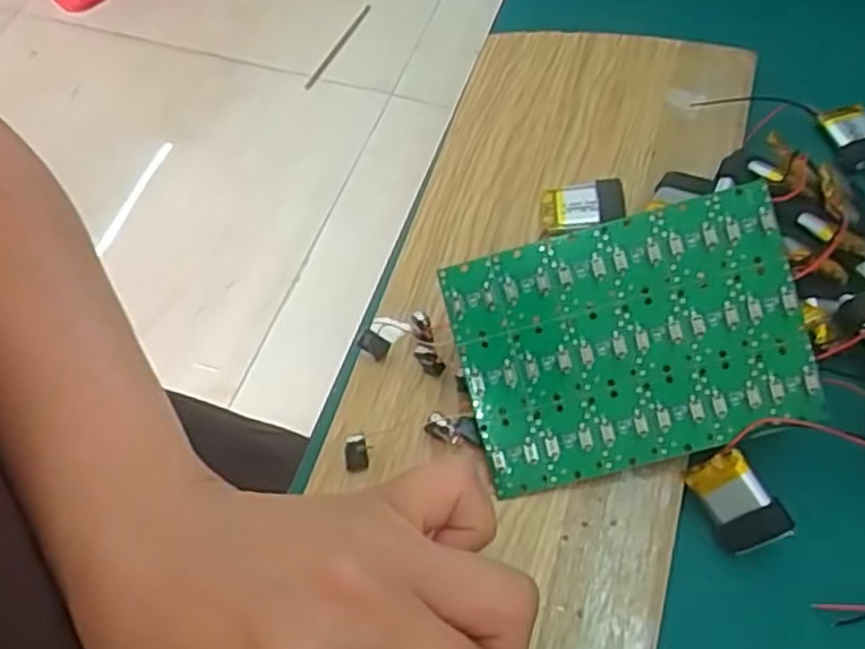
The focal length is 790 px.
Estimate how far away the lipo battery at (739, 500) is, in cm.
25.0
